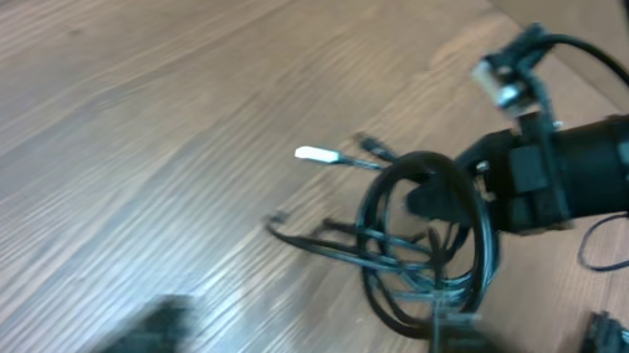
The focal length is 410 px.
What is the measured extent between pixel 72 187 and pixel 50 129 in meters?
0.07

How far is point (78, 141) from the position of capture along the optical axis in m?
0.40

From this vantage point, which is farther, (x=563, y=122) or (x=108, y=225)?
(x=563, y=122)

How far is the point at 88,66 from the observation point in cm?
43.9

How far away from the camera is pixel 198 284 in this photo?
1.236ft

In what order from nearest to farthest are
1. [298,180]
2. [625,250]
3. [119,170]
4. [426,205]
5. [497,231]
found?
[497,231] < [426,205] < [119,170] < [298,180] < [625,250]

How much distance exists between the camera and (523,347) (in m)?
0.45

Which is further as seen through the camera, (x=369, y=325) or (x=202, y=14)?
(x=202, y=14)

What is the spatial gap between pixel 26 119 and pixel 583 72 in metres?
0.84

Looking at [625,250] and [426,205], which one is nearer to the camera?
[426,205]

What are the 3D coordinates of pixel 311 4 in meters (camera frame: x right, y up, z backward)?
(-0.005, 0.252, -0.590)

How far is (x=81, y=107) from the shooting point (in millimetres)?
416

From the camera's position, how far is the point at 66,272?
0.35m

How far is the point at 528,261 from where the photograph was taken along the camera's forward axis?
1.654 ft

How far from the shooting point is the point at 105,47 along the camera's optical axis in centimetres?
45.5

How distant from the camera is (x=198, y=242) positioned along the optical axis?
393mm

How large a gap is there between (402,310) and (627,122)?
0.805 ft

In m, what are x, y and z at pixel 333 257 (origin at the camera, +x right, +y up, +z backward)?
(0.018, -0.077, -0.384)

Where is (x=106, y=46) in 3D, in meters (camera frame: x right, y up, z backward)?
(-0.237, 0.148, -0.456)

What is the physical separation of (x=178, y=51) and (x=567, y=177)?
1.397 feet

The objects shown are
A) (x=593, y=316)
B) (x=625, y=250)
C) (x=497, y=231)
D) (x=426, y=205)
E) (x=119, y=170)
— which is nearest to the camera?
(x=497, y=231)

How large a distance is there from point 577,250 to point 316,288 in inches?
14.73

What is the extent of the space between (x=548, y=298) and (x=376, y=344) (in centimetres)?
24.2
